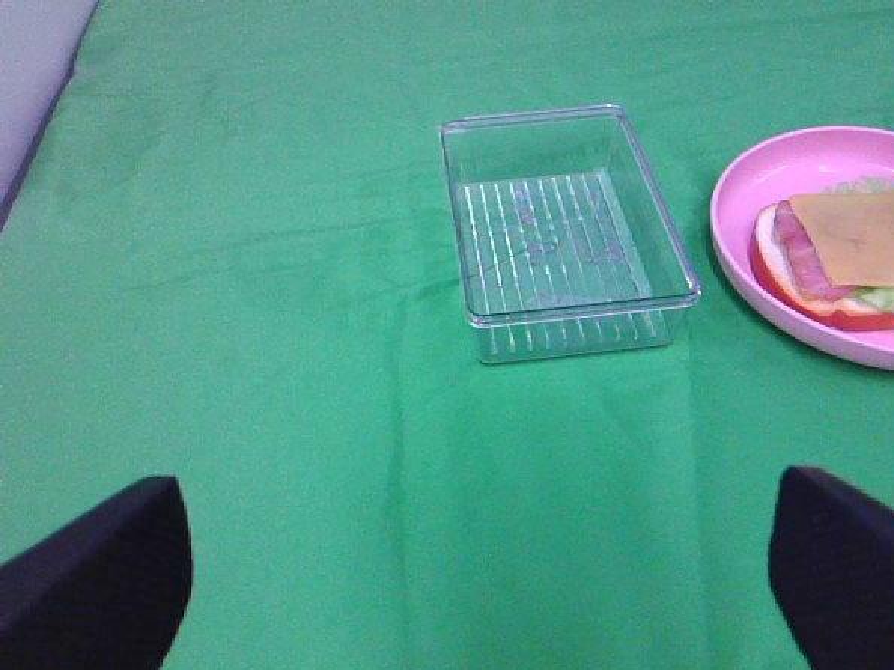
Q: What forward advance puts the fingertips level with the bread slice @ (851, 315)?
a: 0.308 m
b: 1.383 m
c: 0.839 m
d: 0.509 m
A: a: 0.308 m
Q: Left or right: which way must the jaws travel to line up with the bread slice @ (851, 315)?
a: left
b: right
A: b: right
